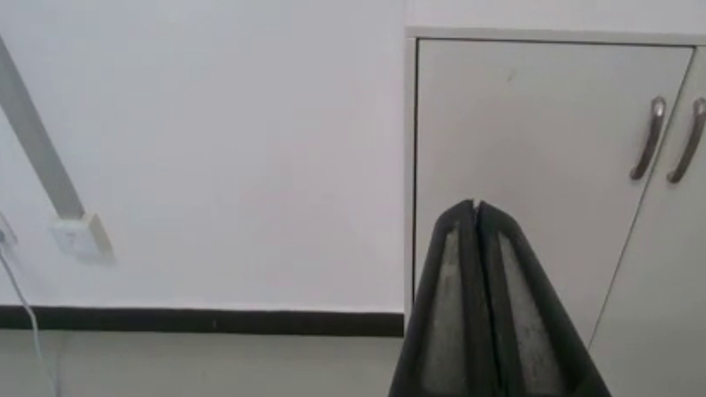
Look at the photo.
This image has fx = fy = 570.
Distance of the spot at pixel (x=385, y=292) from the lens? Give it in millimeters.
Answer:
About 1085 mm
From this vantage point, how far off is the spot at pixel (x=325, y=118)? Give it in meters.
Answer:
About 0.860 m
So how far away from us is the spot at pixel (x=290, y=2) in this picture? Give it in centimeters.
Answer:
About 76.6 cm
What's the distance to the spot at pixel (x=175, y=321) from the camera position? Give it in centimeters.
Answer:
About 117.4 cm
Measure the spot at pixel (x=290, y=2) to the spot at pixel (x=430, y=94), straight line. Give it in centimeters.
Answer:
About 34.2 cm
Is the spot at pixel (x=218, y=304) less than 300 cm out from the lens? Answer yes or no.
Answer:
Yes
